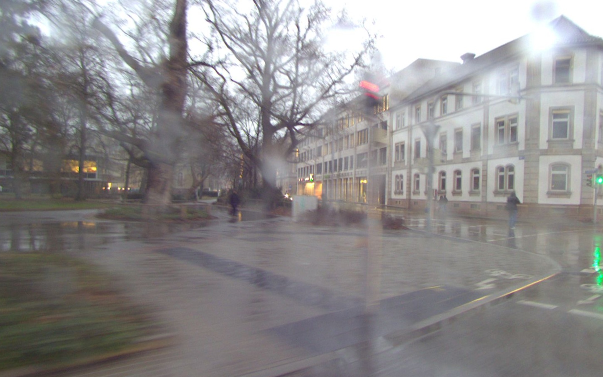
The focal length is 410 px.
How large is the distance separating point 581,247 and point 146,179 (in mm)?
29405

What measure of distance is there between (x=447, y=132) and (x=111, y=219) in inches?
1309

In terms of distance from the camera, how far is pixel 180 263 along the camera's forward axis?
26.6 ft

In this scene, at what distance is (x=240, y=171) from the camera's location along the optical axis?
63947mm

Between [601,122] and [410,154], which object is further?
[410,154]

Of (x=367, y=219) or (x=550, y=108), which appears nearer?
(x=367, y=219)

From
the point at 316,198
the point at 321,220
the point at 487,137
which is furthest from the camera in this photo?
the point at 487,137

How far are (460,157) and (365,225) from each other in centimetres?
2479

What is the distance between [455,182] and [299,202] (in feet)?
79.1

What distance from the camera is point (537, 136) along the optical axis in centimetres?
3033

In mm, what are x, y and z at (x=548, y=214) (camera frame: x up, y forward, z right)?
(-1822, 29996, 17775)

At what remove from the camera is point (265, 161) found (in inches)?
1316

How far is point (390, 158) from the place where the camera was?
176 ft

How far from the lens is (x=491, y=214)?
3421 centimetres

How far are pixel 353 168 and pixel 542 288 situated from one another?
127 feet

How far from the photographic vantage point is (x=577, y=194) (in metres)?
29.4

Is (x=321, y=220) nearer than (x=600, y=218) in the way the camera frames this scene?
Yes

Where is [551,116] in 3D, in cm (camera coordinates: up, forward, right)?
(500, 3006, 1796)

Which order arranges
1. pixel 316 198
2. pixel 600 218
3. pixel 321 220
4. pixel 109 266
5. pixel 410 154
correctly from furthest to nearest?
pixel 410 154 → pixel 600 218 → pixel 316 198 → pixel 321 220 → pixel 109 266

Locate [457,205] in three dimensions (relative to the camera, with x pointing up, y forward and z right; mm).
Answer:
(-1617, 39594, 14857)

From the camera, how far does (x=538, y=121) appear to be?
1195 inches

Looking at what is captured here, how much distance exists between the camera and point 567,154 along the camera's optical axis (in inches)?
1169

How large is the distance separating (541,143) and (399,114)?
22.7 meters
